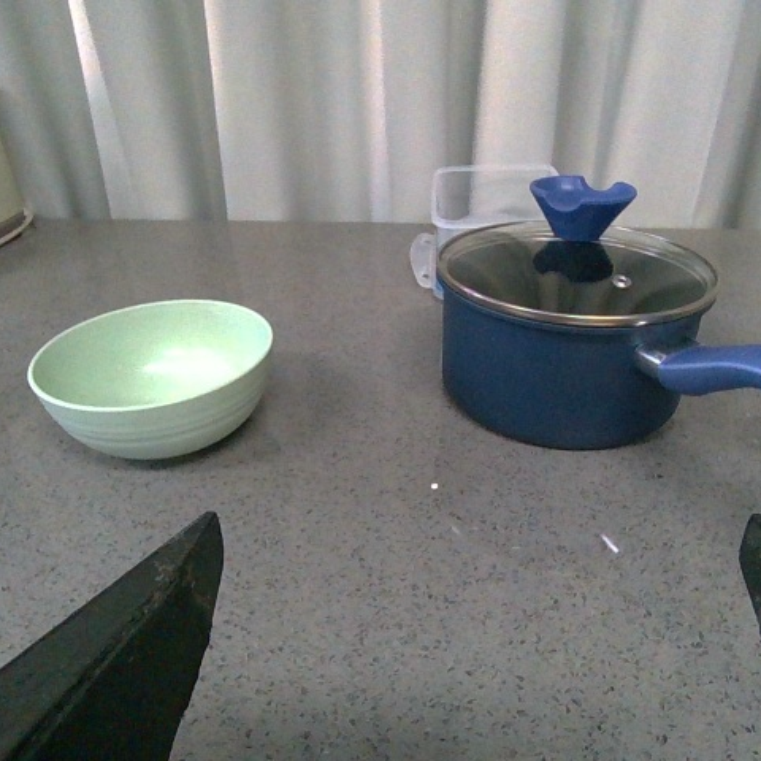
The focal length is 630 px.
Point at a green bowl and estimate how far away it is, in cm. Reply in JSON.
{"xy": [151, 374], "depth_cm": 42.6}
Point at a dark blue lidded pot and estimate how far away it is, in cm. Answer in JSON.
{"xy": [574, 338], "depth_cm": 33.5}
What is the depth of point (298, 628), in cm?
27.1
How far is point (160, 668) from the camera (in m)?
0.080
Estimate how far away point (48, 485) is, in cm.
35.2
